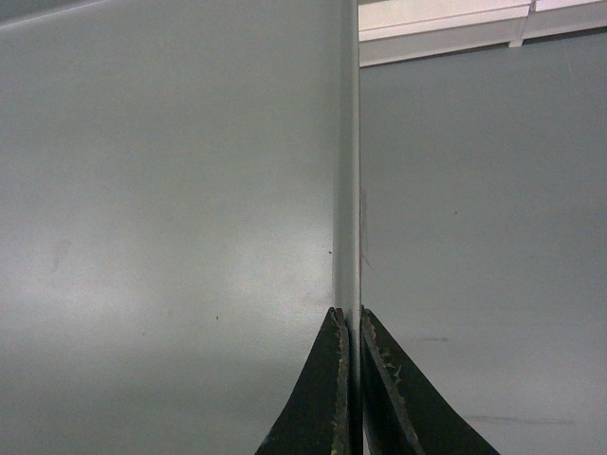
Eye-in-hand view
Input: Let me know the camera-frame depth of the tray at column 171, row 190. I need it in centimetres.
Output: Approximately 13.7 centimetres.
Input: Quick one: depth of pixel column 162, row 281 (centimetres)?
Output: 12.5 centimetres.
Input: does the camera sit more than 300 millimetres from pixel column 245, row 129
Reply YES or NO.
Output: NO
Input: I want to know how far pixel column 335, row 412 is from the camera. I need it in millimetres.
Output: Roughly 64 millimetres.
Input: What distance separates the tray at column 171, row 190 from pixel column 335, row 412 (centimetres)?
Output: Around 10.2 centimetres, point to point.
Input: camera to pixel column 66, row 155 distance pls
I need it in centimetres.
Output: Maybe 15.7 centimetres.
